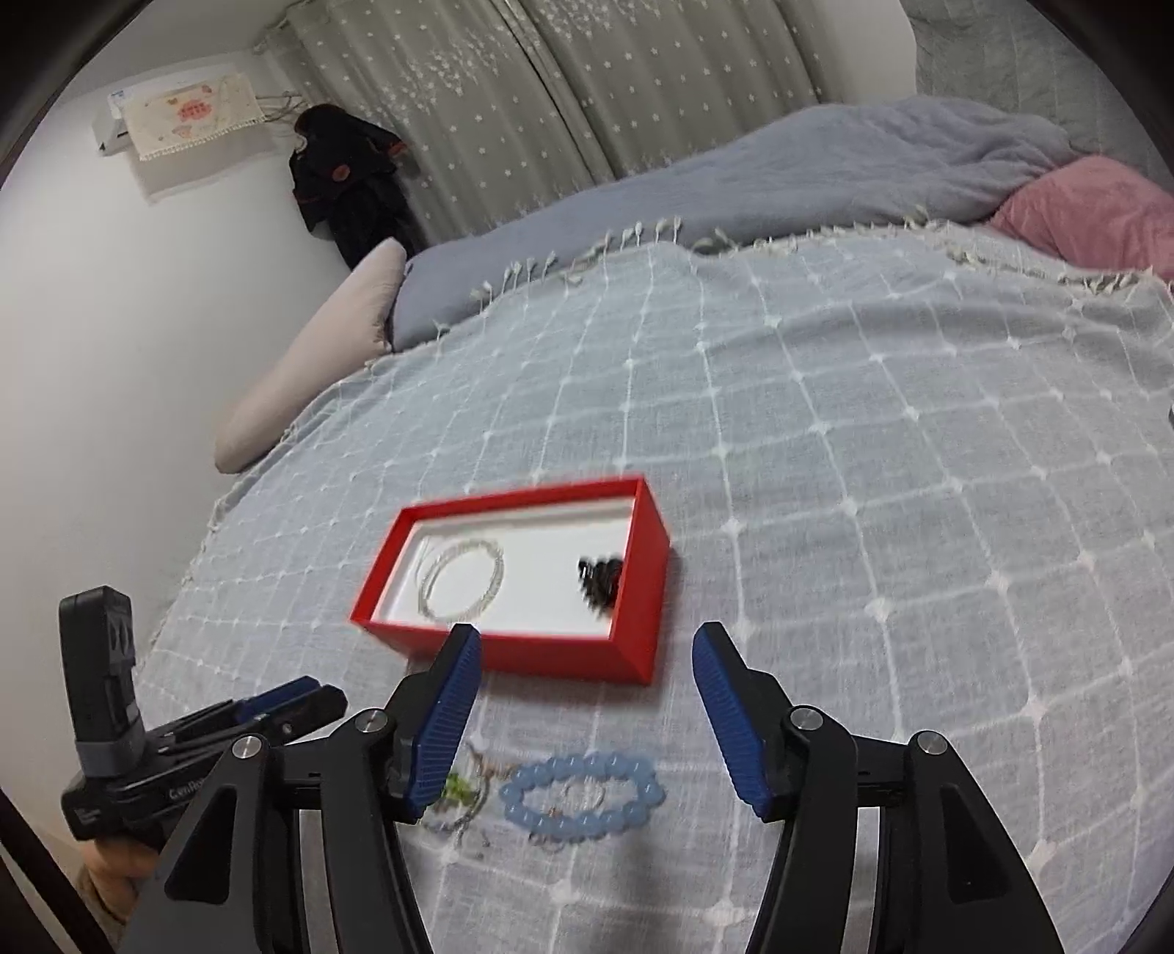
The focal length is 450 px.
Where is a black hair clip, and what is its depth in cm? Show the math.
Location: (596, 574)
Edges: (600, 559), (601, 612)
Size in pixels = sqrt((601 - 600)^2 + (612 - 559)^2) = 53 px
Actual size ≈ 2.5 cm
Distance from the camera = focal length * actual size / size in pixels = 450 * 2.5 / 53 = 21.2 cm
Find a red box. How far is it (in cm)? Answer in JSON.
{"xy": [625, 654], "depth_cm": 18.7}
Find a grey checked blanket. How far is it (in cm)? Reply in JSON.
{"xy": [902, 448], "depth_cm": 23.6}
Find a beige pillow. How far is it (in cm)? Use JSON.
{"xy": [344, 336], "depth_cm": 78.4}
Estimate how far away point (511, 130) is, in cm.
153.0
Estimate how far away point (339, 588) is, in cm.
37.8
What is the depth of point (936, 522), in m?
0.20
